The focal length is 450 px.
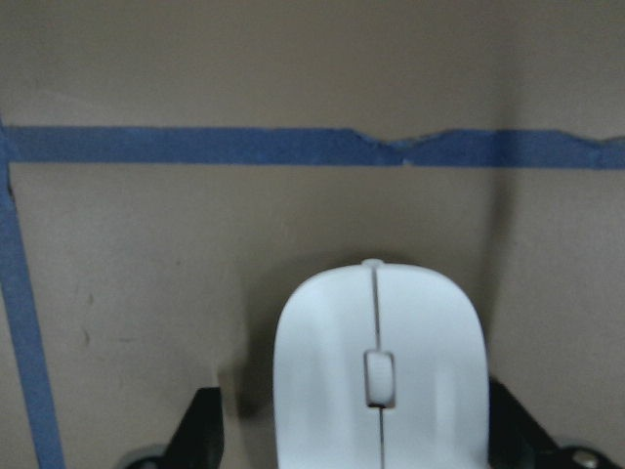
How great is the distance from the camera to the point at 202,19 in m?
0.116

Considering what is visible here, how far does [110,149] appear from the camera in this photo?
12.6cm

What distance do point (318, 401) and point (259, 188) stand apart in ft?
0.197

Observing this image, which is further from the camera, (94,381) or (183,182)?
(94,381)

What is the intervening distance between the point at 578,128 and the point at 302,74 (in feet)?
0.241

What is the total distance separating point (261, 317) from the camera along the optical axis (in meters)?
0.139

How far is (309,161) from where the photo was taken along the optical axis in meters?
0.125

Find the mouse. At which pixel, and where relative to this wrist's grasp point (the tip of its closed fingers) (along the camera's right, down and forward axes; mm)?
[380, 371], offset (5, -22, -42)

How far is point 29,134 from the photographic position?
4.97 inches

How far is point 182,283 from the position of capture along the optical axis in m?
0.137

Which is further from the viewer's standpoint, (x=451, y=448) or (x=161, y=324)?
(x=161, y=324)

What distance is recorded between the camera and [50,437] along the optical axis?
0.515 feet

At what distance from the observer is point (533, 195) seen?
124 millimetres

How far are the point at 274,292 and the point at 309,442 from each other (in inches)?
1.67

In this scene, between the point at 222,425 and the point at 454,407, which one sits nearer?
the point at 454,407

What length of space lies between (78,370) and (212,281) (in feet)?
0.187

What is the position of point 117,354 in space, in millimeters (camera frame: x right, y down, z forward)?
(-63, 38, 146)

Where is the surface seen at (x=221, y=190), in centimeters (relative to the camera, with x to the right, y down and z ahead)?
(-2.6, -1.3, 12.8)
